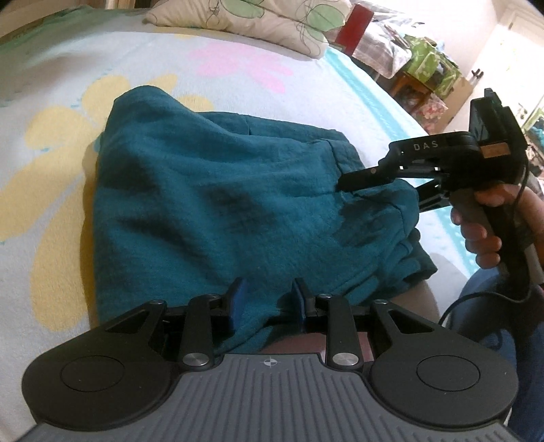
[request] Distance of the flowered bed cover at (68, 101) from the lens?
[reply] 24 cm
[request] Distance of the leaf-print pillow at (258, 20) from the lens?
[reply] 53 cm
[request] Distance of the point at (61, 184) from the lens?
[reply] 18 cm
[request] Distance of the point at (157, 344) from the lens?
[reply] 7 cm
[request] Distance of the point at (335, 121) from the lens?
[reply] 42 cm
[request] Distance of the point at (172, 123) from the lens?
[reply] 18 cm
